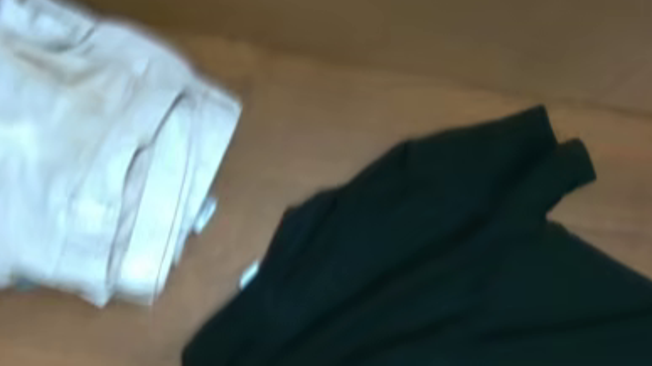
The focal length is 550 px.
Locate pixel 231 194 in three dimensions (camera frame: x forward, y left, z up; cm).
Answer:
(56.5, 9.9, -1.3)

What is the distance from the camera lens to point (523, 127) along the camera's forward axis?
0.65 metres

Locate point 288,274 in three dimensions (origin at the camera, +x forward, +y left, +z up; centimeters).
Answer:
(53.9, 3.8, -9.1)

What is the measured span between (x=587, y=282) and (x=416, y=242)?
0.19 metres

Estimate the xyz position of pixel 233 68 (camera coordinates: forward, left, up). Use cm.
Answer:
(62.6, 10.6, 12.8)

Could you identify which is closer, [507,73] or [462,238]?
[462,238]

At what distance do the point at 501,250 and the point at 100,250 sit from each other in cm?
39.8

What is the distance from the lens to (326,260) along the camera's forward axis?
1.785 feet

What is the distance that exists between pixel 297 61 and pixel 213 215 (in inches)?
8.28

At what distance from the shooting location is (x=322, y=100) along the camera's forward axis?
0.63 meters

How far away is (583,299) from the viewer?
0.58 meters

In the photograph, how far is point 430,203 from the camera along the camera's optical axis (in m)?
0.57

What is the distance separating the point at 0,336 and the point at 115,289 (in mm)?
135

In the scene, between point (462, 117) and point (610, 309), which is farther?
point (462, 117)

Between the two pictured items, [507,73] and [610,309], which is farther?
[507,73]

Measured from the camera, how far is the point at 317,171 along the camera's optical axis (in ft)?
1.94

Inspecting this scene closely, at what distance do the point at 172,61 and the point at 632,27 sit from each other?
0.44 meters

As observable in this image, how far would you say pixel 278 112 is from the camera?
0.61 metres

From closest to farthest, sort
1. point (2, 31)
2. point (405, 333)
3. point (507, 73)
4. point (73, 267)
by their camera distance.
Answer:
1. point (73, 267)
2. point (2, 31)
3. point (405, 333)
4. point (507, 73)

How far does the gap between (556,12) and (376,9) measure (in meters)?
0.17

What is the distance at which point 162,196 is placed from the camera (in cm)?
47.3

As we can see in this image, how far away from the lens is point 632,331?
57.8 cm

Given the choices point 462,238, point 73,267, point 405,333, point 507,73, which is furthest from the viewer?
point 507,73
